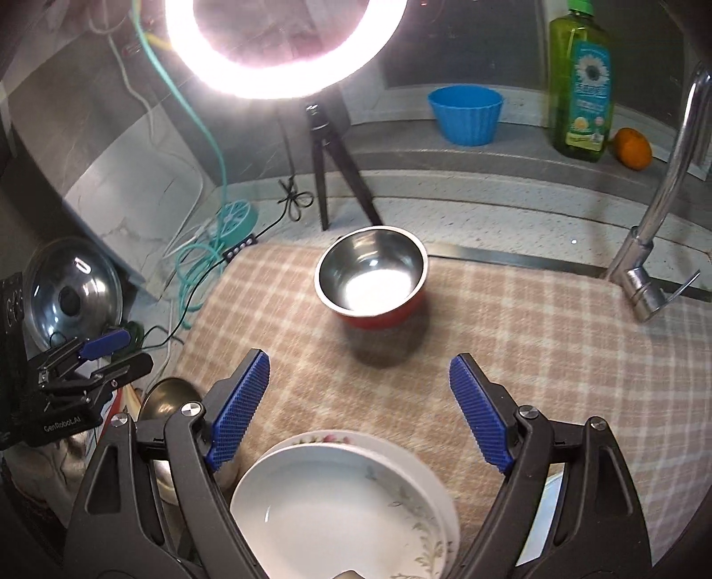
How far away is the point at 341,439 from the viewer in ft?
0.67

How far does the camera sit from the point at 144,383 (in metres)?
0.37

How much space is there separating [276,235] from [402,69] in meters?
0.37

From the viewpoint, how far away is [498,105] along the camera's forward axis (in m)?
0.27

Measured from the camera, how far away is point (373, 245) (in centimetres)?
29.7

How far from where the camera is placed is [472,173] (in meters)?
0.36

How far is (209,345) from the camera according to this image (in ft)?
1.10

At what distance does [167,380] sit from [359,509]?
23.4 cm

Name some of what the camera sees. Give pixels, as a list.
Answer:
- tap (633,256)
- pot lid (71,294)

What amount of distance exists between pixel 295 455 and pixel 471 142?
42.3 cm

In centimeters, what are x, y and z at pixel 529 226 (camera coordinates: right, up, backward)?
(24.8, 7.9, -33.4)

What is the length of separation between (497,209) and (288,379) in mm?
369

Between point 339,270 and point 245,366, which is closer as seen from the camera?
point 245,366

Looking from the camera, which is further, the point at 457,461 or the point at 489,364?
the point at 489,364

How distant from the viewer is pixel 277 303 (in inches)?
13.43

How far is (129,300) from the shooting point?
0.54 m

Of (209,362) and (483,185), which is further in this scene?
(483,185)

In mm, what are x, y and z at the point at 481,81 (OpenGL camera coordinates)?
(205, 329, -329)
